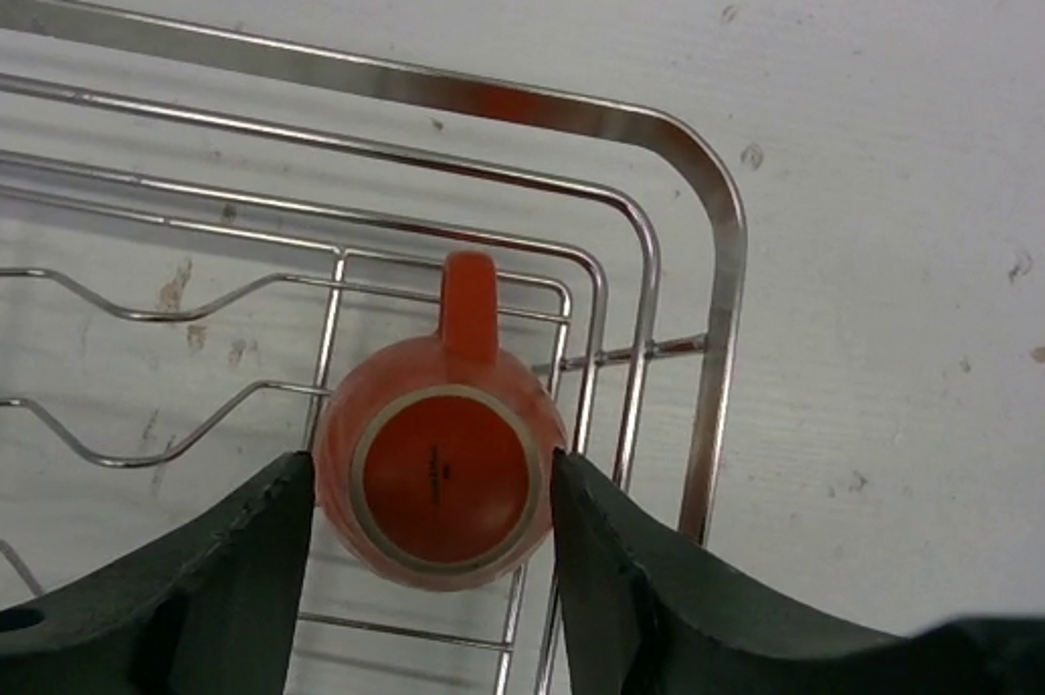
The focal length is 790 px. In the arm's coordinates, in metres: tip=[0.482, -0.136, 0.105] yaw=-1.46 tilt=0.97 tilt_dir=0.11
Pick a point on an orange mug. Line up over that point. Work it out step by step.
Orange mug: at (441, 433)
Going straight down, the gripper lands at: (427, 512)
Gap right in the image ≈ 0.003 m
Gap up in the image ≈ 0.016 m
Image right, in the arm's axes = (cos(yaw), sin(yaw)) = (cos(-1.46), sin(-1.46)) = (0.111, -0.994)
Image up, in the arm's axes = (-sin(yaw), cos(yaw)) = (0.994, 0.111)
Move = gap right × image right + gap up × image up = 0.003 × (0.111, -0.994) + 0.016 × (0.994, 0.111) = (0.016, -0.001) m
New position = tip + move = (0.482, -0.136) + (0.016, -0.001) = (0.498, -0.137) m
Distance to move = √(0.016² + (-0.001)²) = 0.016 m
Lined up before moving (within 0.02 m)? 0.016 < 0.02, so yes
